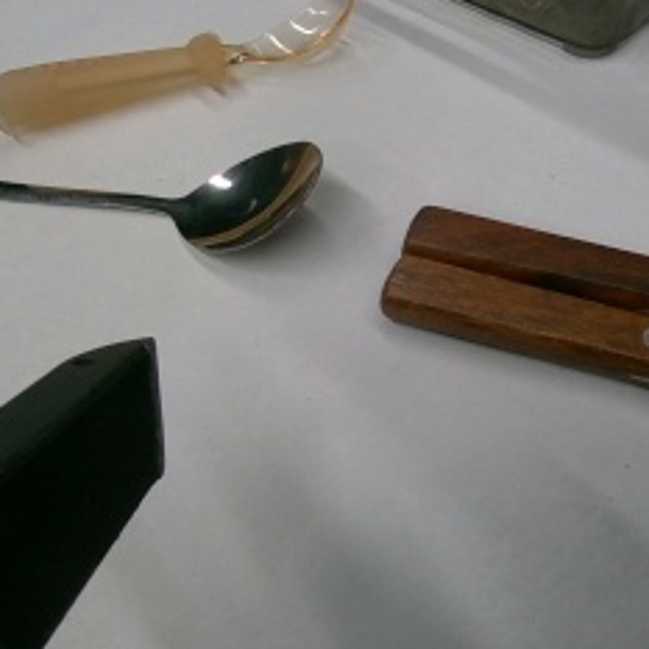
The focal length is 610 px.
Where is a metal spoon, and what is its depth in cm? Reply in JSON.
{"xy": [238, 207], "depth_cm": 15.8}
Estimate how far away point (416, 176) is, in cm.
17.5
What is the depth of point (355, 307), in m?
0.151
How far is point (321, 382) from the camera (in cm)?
13.9
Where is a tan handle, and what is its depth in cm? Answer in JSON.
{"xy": [45, 96], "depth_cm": 19.8}
